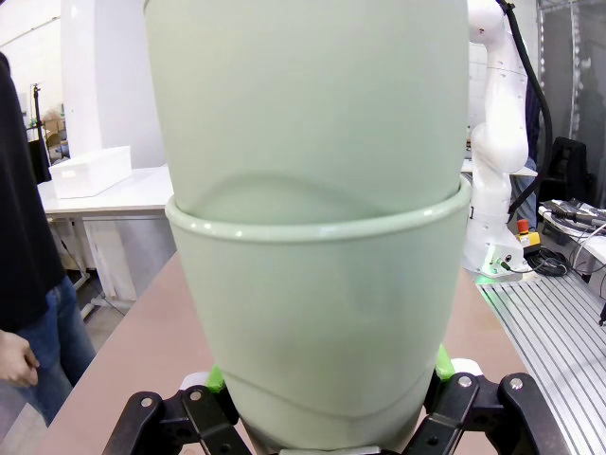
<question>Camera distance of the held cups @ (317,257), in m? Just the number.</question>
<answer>0.059</answer>
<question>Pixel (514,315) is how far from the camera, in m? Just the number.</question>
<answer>0.692</answer>
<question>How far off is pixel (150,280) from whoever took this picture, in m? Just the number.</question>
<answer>2.233</answer>
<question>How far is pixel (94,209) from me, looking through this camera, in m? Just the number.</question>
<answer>1.073</answer>
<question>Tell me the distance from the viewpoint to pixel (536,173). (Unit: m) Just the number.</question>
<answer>1.925</answer>
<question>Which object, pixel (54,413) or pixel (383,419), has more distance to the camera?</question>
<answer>pixel (54,413)</answer>
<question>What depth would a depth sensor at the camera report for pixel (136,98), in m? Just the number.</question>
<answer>1.909</answer>
